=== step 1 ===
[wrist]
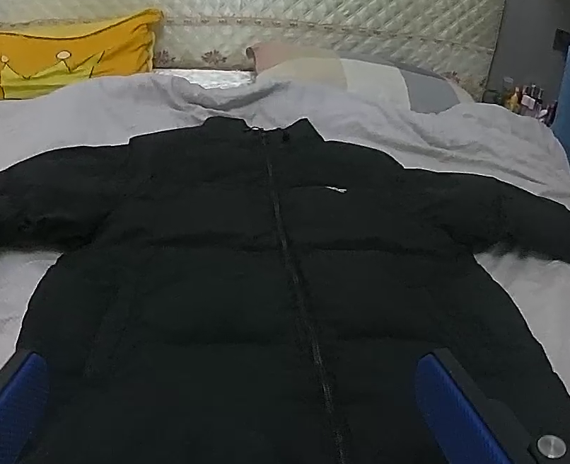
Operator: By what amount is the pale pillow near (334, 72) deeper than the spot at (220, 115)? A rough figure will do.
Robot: roughly 26 cm
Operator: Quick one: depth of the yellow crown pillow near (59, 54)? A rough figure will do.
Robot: roughly 105 cm
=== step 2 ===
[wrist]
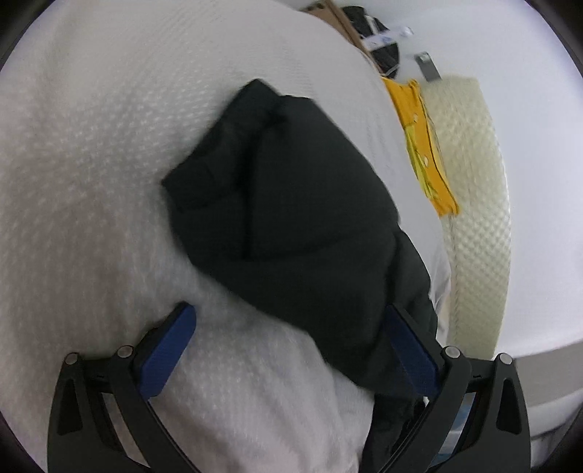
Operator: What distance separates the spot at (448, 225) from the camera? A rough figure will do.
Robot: roughly 89 cm
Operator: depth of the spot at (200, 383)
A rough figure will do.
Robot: roughly 11 cm
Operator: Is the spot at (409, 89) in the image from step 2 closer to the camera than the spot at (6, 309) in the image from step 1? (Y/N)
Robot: N
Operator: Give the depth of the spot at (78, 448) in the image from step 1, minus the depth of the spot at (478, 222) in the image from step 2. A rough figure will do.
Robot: -52 cm
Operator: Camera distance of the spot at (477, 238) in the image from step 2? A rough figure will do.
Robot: roughly 82 cm
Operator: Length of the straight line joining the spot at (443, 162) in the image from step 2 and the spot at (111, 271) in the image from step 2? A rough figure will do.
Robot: roughly 112 cm
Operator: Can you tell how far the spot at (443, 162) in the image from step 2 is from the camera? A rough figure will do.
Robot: roughly 80 cm
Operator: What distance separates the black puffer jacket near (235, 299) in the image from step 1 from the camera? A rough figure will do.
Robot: roughly 44 cm
